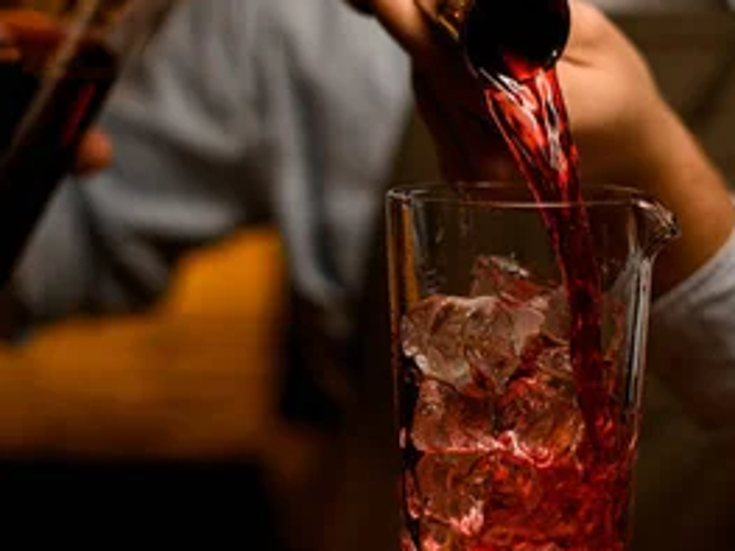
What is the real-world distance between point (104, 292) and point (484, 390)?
120 cm

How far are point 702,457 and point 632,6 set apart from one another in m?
0.45

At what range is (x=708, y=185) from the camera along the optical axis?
49.7 inches

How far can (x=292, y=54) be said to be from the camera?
202 cm

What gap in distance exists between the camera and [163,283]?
2122mm

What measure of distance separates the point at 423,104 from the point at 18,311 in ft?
2.89

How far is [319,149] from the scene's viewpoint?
6.63 feet

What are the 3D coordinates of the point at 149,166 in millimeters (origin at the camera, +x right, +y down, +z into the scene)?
(-214, -107, 2091)

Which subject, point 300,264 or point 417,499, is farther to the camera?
point 300,264

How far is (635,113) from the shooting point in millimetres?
1164

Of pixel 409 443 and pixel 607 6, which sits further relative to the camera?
pixel 607 6

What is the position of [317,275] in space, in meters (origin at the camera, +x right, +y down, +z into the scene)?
(-0.05, 0.00, 2.02)

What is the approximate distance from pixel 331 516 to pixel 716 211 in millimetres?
839

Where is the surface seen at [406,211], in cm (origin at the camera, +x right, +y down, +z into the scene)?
(2, -3, 96)

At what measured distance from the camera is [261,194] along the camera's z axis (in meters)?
2.14

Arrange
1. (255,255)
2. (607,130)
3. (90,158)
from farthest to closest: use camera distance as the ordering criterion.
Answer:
(255,255) > (90,158) > (607,130)

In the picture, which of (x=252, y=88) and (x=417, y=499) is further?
(x=252, y=88)

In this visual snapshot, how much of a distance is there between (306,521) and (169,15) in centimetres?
107

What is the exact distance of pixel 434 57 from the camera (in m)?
1.11

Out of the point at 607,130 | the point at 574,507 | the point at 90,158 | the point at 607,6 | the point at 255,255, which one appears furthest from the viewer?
the point at 255,255

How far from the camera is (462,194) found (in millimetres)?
989

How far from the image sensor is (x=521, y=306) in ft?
3.08

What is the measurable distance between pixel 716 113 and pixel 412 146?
0.27 metres
